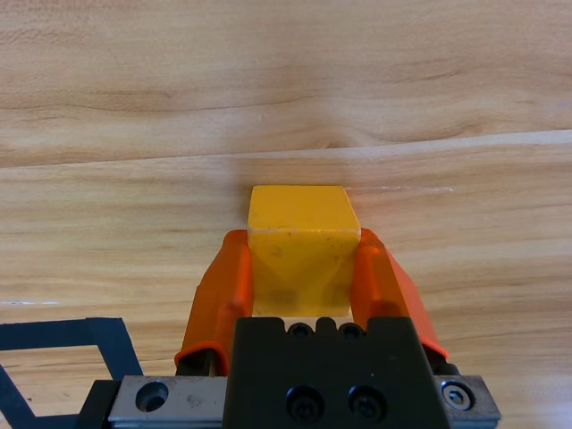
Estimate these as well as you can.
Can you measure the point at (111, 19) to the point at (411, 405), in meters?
Roughly 0.146m in a straight line.

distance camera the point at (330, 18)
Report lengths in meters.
Estimated at 0.122m.

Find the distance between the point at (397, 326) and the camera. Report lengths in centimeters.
It's about 8.1cm away.

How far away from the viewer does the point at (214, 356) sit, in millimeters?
Maybe 88mm.

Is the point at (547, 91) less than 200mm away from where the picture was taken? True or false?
True.

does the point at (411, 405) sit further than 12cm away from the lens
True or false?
False.

